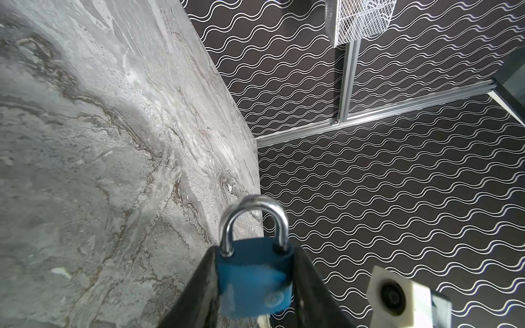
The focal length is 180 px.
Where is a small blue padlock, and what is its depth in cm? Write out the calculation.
Pixel: (254, 262)
Opposite edges: (216, 256), (293, 255)
Apparent span = √((293 − 216)² + (256 − 255)²) = 77 px
Physical span ≈ 3.5 cm
Depth = focal length × physical span / apparent span = 180 × 3.5 / 77 = 8.2 cm
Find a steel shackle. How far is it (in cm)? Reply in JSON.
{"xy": [252, 202], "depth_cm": 8.0}
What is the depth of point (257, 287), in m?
0.083
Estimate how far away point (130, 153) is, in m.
0.206
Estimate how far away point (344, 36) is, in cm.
39.5
